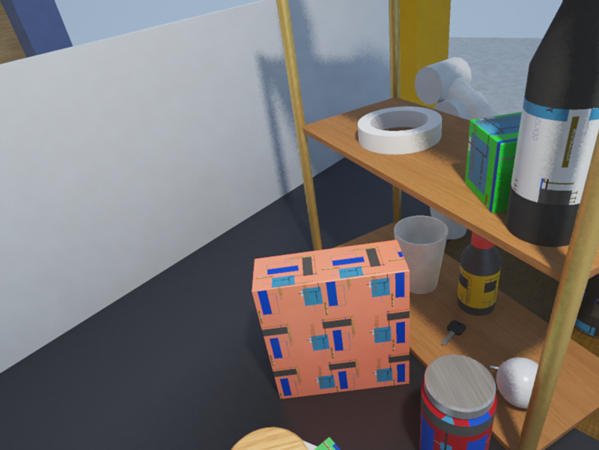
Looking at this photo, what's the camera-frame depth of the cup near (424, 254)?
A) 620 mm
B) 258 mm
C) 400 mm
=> A
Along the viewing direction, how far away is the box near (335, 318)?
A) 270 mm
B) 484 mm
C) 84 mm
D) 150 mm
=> B
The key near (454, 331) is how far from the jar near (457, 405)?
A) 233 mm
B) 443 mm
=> A
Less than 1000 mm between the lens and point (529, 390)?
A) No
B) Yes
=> B
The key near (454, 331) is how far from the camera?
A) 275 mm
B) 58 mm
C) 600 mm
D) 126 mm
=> C
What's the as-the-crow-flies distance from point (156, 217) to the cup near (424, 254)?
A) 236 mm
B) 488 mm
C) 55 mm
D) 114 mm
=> B
